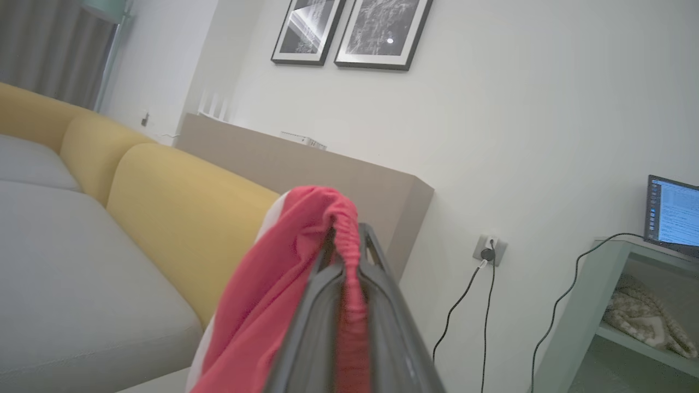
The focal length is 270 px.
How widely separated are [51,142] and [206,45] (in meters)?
1.424

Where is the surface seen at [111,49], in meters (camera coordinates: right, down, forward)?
(-2.410, -1.606, 2.576)

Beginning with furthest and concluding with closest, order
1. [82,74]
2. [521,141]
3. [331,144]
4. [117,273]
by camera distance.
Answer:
[82,74]
[331,144]
[521,141]
[117,273]

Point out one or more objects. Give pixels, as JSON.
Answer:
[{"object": "laptop", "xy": [671, 219]}, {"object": "red band", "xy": [350, 284]}]

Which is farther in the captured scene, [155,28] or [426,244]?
[155,28]

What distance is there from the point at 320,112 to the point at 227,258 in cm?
93.0

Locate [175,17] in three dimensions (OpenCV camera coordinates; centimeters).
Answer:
(-127.6, -139.7, 188.6)

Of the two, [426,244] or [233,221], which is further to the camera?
[426,244]

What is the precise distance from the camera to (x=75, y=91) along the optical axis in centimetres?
253.5

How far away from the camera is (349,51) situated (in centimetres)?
131.3

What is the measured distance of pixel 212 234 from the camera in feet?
2.606

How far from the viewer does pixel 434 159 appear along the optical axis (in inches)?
41.68

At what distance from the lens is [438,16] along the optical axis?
1.129 m

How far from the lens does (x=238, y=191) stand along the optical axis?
0.843 meters

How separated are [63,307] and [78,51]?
3.331m

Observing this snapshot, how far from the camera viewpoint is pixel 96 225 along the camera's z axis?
910mm

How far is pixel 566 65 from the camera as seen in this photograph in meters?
0.868

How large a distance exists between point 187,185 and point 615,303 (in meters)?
1.290
